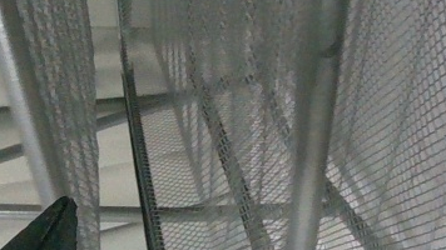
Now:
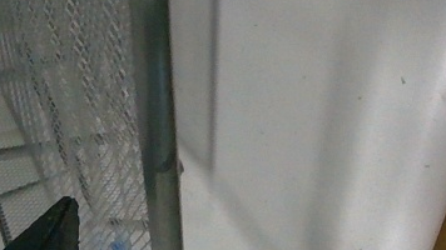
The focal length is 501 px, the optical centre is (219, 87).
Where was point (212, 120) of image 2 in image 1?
out of view
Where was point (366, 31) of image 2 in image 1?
out of view
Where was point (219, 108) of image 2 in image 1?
out of view
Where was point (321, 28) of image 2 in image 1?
out of view
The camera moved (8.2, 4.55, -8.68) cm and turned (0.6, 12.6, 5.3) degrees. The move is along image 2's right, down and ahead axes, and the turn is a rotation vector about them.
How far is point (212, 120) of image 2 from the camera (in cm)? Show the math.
In image 1: out of view, so can't triangulate
Estimated depth ≈ 28.8 cm
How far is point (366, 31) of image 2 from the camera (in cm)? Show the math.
In image 1: out of view, so can't triangulate
Estimated depth ≈ 16.6 cm
